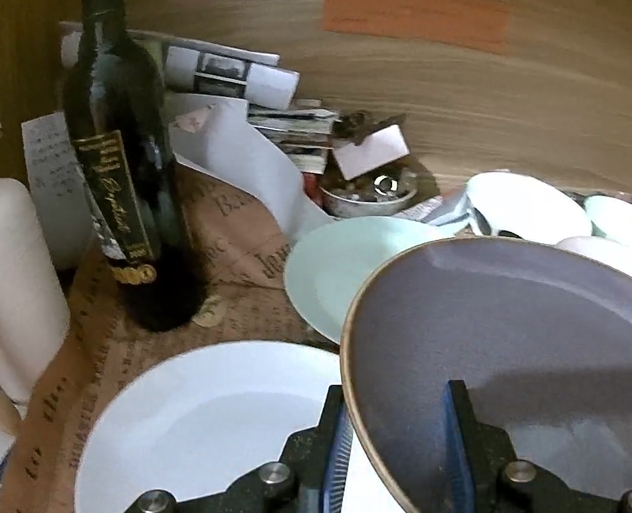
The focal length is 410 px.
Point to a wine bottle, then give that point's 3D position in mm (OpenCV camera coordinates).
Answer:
(124,147), at (-124, -70, 234)

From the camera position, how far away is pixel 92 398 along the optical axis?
0.853 feet

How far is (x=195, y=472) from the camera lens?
0.201m

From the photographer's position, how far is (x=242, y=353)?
0.848 ft

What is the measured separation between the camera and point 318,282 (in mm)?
339

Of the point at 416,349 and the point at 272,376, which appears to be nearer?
the point at 416,349

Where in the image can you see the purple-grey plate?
(533, 366)

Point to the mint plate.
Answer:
(333, 273)

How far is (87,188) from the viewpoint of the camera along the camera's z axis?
24.3 cm

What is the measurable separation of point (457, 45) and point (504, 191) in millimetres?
183

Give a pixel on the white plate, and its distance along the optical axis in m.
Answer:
(214, 446), 0.216 m

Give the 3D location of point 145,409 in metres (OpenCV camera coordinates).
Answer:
(-0.108, 0.089, 0.221)

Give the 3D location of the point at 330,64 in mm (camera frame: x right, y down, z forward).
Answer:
(8, -217, 425)

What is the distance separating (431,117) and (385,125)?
3.56 inches

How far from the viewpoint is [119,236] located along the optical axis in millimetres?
262

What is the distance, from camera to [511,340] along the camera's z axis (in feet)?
0.508

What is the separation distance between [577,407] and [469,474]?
0.095m

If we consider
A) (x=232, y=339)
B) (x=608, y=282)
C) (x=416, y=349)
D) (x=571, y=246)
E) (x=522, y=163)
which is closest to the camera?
(x=416, y=349)

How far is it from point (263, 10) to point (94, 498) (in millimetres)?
452

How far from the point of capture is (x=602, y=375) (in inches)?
5.57

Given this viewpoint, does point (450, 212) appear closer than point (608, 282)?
No
